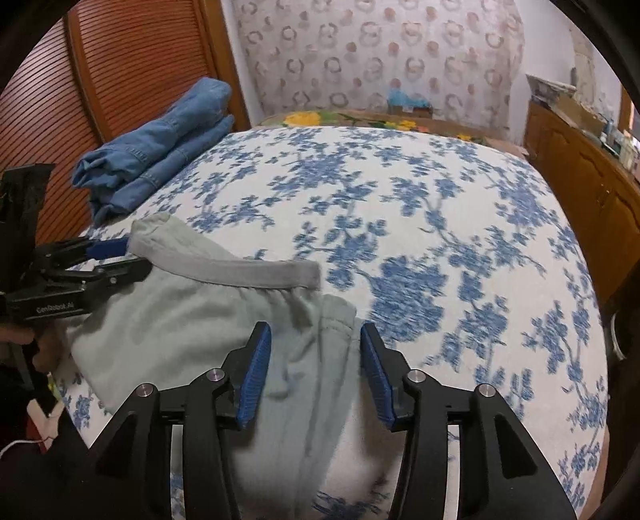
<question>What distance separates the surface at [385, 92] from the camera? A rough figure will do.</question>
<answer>1516mm</answer>
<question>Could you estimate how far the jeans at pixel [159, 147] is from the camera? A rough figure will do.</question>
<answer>282mm</answer>
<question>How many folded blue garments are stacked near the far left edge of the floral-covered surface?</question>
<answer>There is one folded blue garment there.</answer>
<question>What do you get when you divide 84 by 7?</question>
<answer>Dividing 84 by 7 gives 12.</answer>
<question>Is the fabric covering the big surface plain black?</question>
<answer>No, it is white with a blue floral print.</answer>
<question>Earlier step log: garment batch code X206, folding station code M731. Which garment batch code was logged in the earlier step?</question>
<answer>The logged garment batch code was X206.</answer>
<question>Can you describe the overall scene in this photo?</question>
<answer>A surface covered in white fabric with a blue floral print holds a grey garment in front and a folded blue garment farther back. Black gripper jaws with blue pads reach in from the bottom, and another black gripper is visible at the left. Behind are a patterned curtain, a brown slatted panel and a wooden cabinet.</answer>
